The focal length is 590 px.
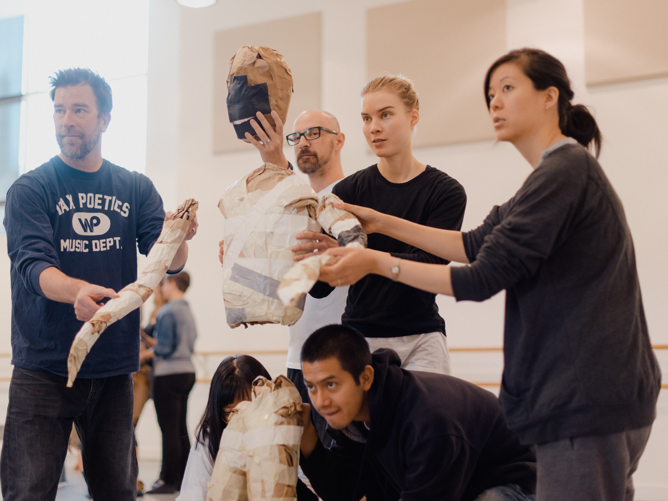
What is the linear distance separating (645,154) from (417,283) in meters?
3.53

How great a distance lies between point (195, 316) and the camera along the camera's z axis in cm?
563

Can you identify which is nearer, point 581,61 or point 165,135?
point 581,61

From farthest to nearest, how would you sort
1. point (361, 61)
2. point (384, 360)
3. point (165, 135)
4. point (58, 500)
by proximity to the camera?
point (165, 135) → point (361, 61) → point (58, 500) → point (384, 360)

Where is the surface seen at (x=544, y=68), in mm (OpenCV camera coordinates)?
(523, -453, 1489)

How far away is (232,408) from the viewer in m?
2.15

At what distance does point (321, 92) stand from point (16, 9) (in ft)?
14.4

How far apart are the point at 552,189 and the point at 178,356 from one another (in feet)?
11.2

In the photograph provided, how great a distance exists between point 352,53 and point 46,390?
13.0 feet

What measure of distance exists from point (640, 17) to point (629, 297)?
3.73m

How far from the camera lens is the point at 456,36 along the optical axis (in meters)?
4.72

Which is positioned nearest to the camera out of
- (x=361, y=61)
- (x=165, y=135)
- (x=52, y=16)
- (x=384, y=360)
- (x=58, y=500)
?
(x=384, y=360)

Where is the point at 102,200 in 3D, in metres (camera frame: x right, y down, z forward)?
(-0.85, -0.18, 2.16)

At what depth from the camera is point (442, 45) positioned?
476 centimetres

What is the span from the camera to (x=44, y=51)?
7.07m

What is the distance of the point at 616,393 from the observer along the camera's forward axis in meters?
1.28

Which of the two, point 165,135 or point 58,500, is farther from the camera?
point 165,135

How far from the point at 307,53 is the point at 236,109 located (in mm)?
3622

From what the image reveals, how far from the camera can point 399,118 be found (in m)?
2.05

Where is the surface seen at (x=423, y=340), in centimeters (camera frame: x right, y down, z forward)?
(30, 30, 199)

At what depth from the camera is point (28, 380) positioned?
1952mm

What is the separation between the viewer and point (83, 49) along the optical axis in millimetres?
6858
